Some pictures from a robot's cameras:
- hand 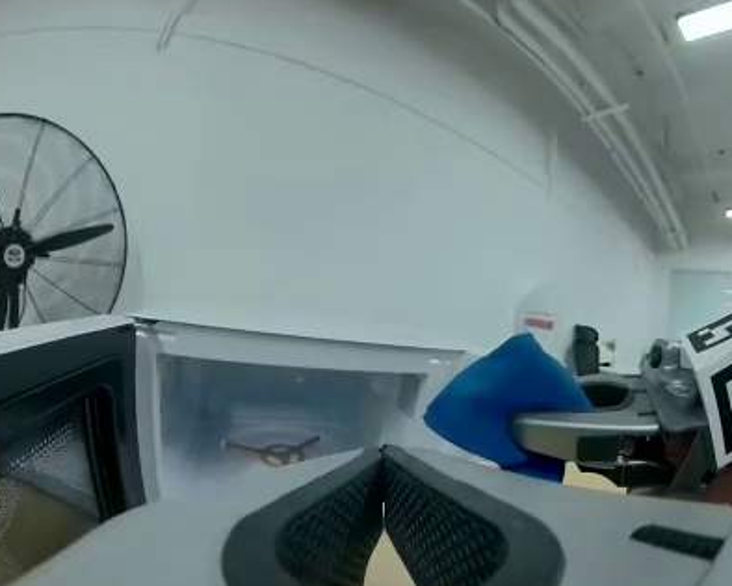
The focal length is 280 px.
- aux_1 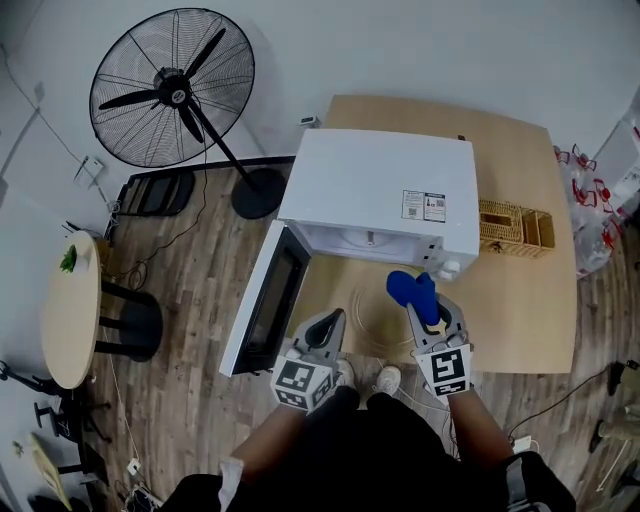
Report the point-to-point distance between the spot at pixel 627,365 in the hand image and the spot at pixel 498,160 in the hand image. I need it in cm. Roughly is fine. 329 centimetres.
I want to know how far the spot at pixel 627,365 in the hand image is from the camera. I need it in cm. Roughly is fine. 280 centimetres.
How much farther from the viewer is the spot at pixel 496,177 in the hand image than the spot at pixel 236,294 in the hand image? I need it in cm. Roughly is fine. 61 centimetres.
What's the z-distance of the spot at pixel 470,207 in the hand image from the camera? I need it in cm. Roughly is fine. 159 centimetres.
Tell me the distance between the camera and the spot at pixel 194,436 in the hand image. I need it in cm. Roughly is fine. 36 centimetres.
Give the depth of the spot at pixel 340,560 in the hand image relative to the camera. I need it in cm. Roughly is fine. 7 centimetres.
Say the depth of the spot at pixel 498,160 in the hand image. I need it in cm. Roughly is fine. 171 centimetres.
